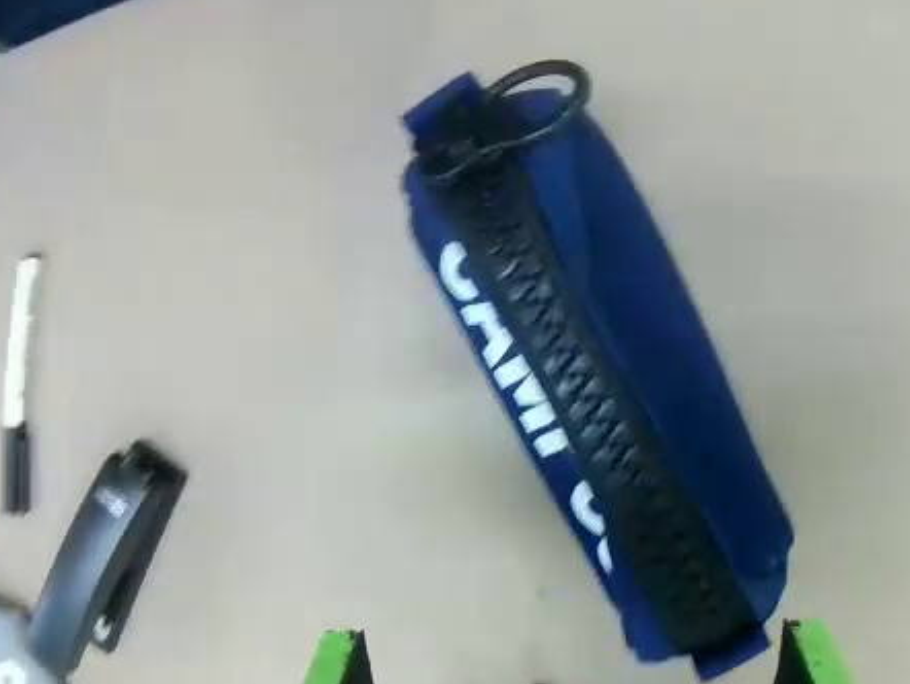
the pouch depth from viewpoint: 8 inches
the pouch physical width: 3 inches
